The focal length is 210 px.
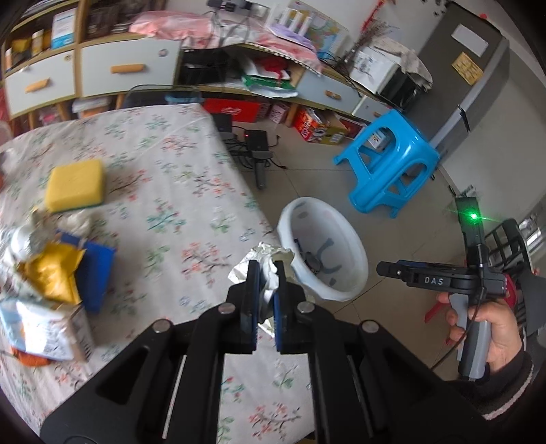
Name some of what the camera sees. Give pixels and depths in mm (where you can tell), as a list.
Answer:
- floral worktop (177,191): 264 mm
- yellow sponge (76,186)
- crumpled foil wrapper (263,254): 128 mm

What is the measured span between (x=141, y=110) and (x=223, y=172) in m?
0.228

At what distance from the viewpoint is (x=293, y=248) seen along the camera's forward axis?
0.273 meters

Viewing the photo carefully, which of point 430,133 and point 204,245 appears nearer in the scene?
point 204,245

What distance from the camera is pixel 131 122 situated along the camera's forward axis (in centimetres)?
29.9

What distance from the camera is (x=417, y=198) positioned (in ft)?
4.528

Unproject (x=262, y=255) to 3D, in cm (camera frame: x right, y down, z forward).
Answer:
(-0.1, 2.5, 12.7)

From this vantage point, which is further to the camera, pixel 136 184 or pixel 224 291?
pixel 136 184

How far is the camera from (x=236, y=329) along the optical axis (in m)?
0.067

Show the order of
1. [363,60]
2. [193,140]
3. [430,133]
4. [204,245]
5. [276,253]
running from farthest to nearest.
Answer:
[430,133]
[363,60]
[193,140]
[204,245]
[276,253]

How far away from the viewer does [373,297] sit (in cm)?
68.8

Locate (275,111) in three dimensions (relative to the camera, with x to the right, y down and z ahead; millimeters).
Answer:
(60, -567, 1062)

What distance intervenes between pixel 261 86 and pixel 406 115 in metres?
1.254

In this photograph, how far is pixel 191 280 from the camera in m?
0.209

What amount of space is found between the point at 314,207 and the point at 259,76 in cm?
71.3

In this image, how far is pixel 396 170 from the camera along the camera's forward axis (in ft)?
2.536

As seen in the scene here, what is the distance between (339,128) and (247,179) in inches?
28.02

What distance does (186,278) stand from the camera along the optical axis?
208mm
